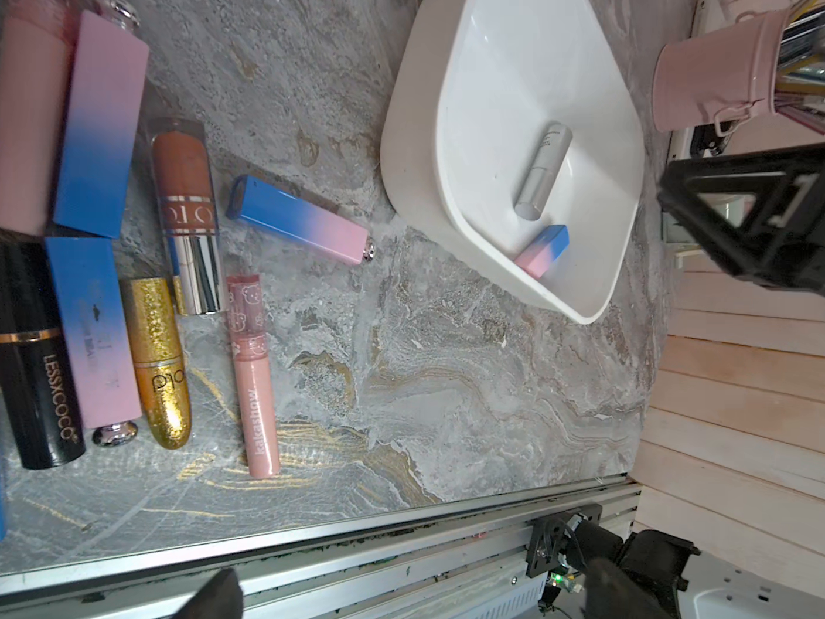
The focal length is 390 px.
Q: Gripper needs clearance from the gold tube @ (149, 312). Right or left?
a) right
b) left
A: a)
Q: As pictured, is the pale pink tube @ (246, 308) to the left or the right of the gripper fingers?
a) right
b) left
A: b)
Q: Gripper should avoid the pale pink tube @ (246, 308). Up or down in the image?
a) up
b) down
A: b)
